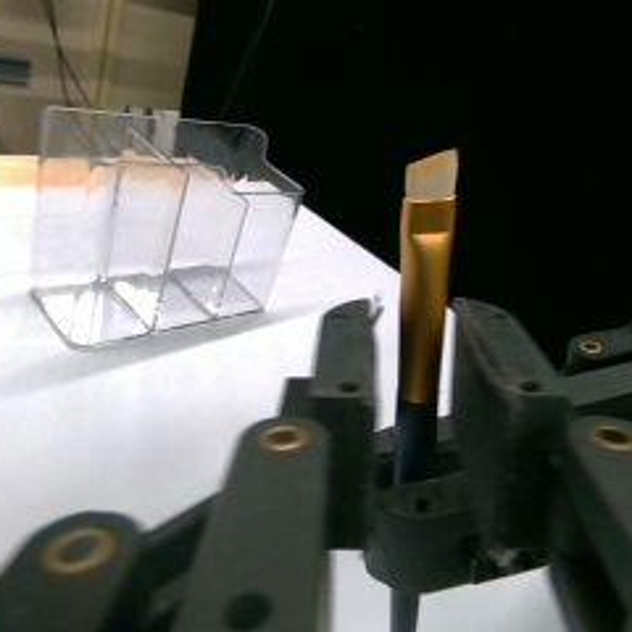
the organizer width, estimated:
0.131 m
